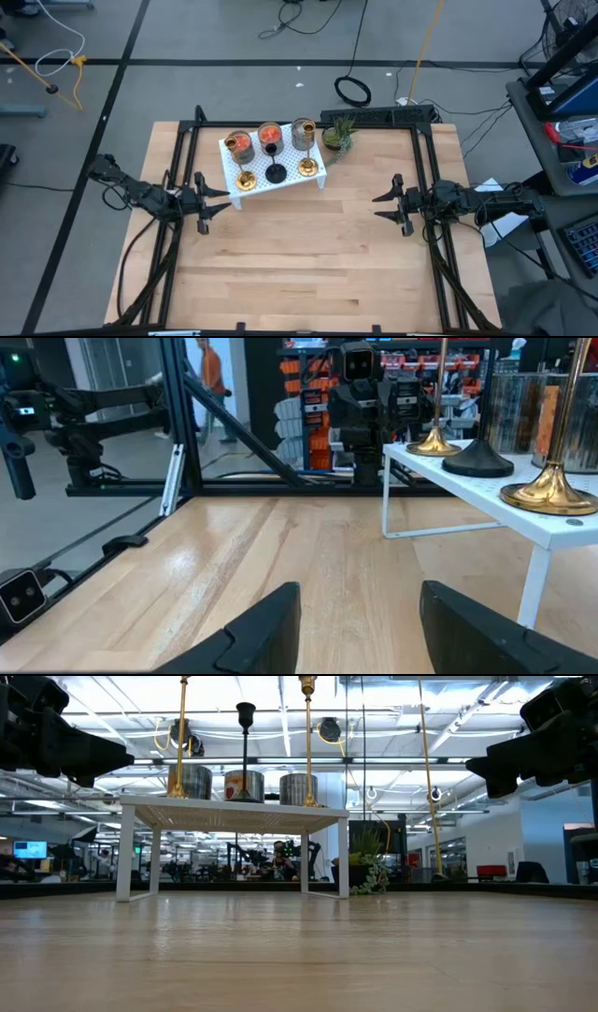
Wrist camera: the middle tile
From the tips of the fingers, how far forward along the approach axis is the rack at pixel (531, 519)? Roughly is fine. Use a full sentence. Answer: Ignoring sideways offset, the rack at pixel (531, 519) is ahead of the fingertips along the approach axis by 14 cm.
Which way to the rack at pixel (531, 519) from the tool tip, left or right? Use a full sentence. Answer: For alignment with the rack at pixel (531, 519), the direction of travel is right.
